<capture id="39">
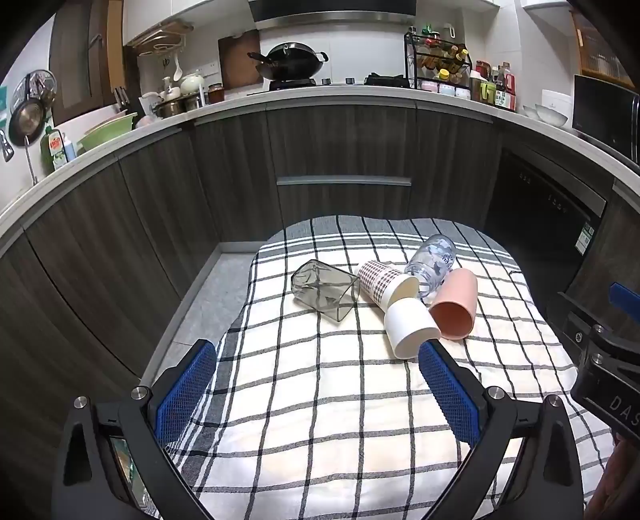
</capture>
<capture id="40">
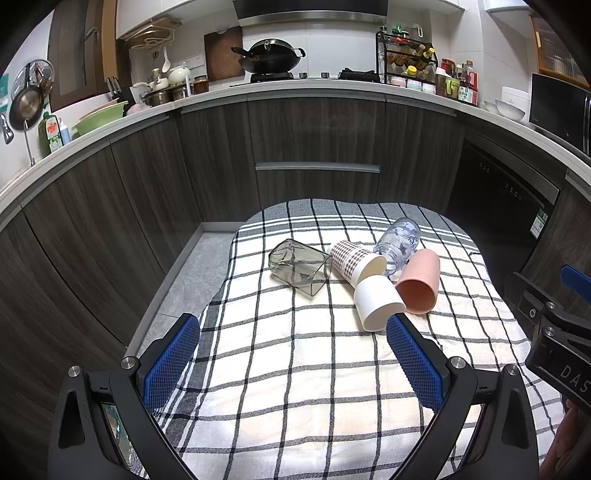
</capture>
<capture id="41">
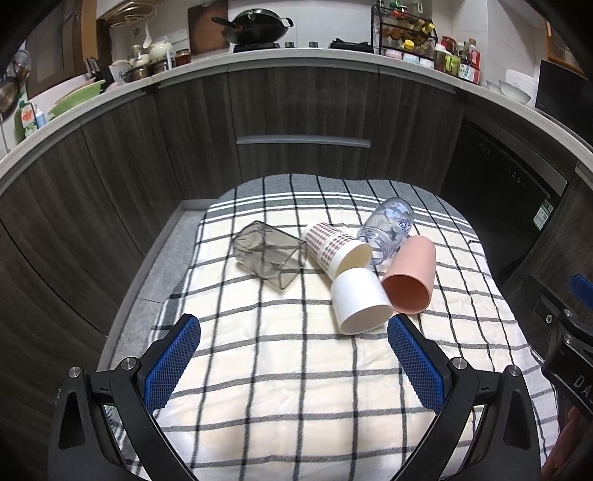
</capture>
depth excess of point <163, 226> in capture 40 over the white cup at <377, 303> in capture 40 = 0.637 metres.
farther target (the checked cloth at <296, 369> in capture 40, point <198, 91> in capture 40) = Point <198, 91> in capture 40.
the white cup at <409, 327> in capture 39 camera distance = 0.282 metres.
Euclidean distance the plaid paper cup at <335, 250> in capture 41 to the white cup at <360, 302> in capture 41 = 0.078 metres.
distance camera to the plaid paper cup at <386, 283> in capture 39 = 0.343 metres.
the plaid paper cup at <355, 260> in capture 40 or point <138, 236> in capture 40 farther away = Point <138, 236> in capture 40.
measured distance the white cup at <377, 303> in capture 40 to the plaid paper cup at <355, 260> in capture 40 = 0.085 metres.
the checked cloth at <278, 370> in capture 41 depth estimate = 0.238 metres.
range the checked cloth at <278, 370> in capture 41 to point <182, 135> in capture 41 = 1.068 metres.
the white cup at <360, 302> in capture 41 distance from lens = 0.239 metres.
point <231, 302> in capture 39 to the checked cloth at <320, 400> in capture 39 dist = 0.888 metres.
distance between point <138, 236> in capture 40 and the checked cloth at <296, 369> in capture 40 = 0.817 metres.
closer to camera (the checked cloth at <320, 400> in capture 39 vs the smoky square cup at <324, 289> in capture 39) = The checked cloth.
